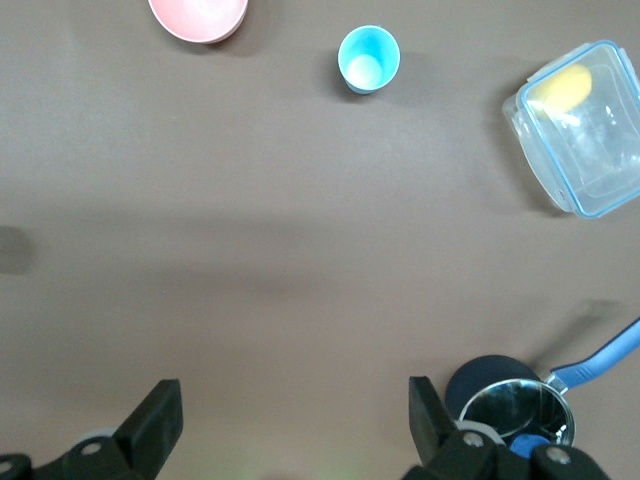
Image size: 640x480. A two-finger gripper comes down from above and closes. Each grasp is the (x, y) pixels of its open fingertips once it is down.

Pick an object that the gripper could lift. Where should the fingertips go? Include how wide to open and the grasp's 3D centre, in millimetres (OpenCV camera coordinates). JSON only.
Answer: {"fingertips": [[336, 55], [399, 71]], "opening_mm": 90, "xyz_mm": [62, -247, 534]}

